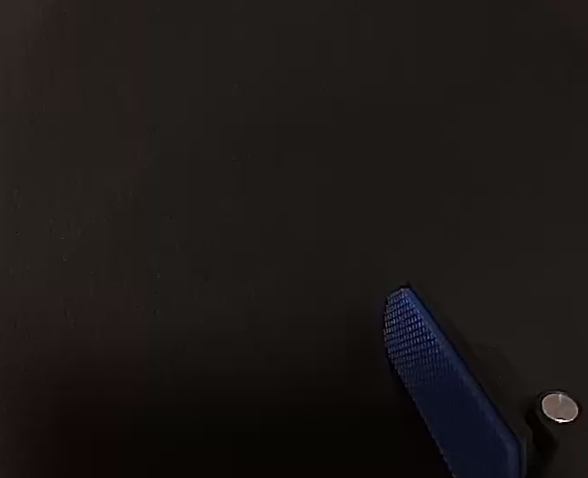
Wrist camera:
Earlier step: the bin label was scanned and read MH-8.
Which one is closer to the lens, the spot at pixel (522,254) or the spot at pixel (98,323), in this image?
The spot at pixel (98,323)
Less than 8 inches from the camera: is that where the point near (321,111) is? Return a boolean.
True
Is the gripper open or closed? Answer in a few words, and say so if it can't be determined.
Can't tell; only one finger shows.
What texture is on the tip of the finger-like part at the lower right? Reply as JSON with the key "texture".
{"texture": "fine grid of small raised bumps"}
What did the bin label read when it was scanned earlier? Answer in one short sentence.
The bin label read MH-8.
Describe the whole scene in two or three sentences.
The view is mostly a plain, very dark surface with nothing resting on it that can be made out. A blue finger-like part reaches in from the lower right, with a round, silvery disc on a dark mount beside it.
